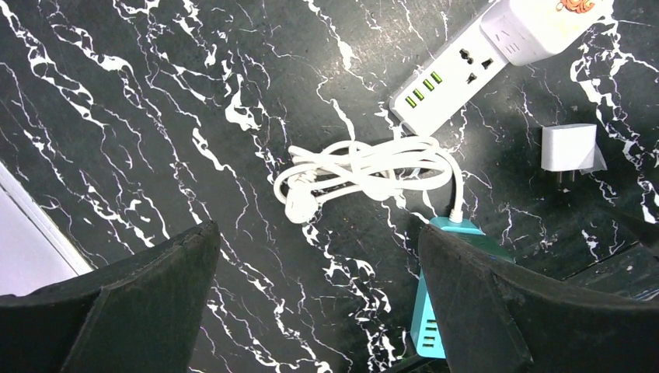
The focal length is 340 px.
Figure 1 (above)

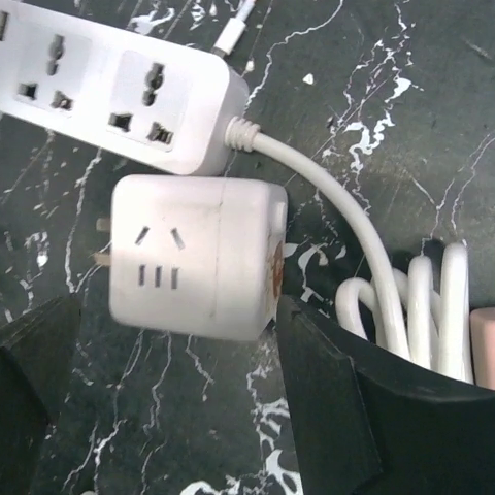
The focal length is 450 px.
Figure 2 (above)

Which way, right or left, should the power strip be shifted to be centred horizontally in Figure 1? left
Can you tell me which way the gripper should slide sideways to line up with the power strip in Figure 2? left
